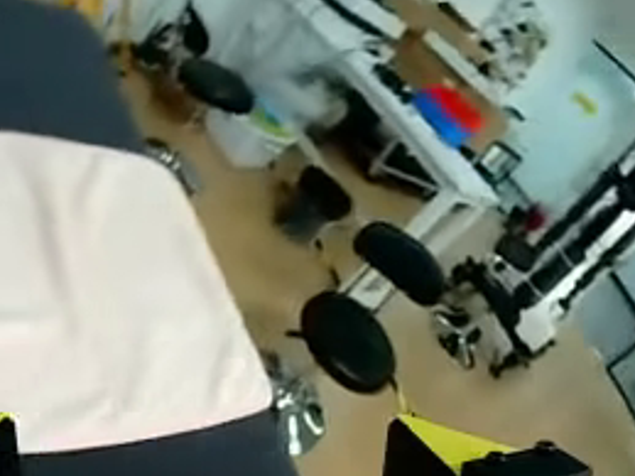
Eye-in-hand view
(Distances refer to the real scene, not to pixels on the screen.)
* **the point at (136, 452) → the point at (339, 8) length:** 7.4 ft
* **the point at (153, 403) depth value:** 1.2 ft
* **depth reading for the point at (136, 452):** 1.1 ft
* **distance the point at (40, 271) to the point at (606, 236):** 9.1 ft
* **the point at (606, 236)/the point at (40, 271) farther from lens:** the point at (606, 236)
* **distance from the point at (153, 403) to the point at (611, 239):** 9.0 ft
